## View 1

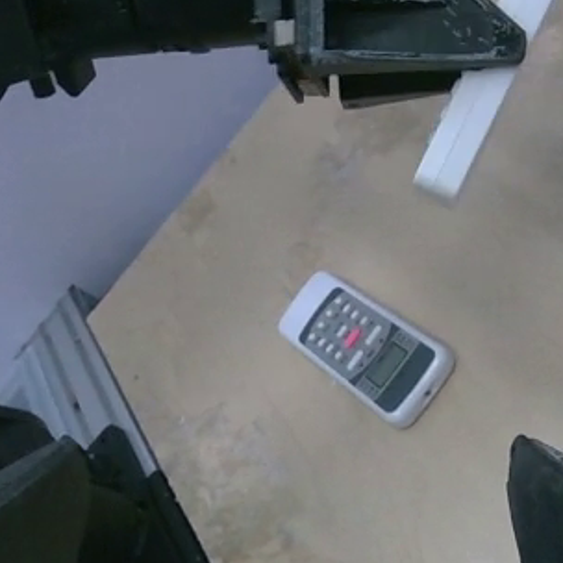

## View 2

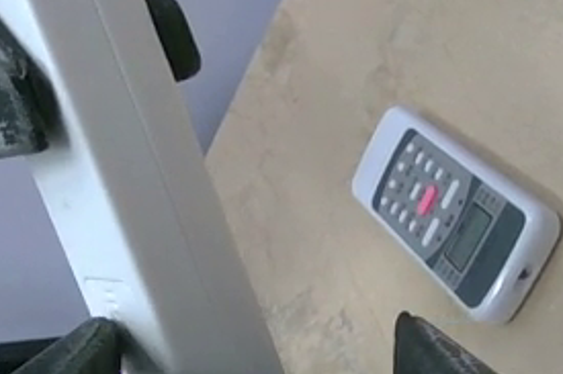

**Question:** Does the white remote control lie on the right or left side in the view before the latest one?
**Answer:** Right

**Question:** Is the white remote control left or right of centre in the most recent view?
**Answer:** Right

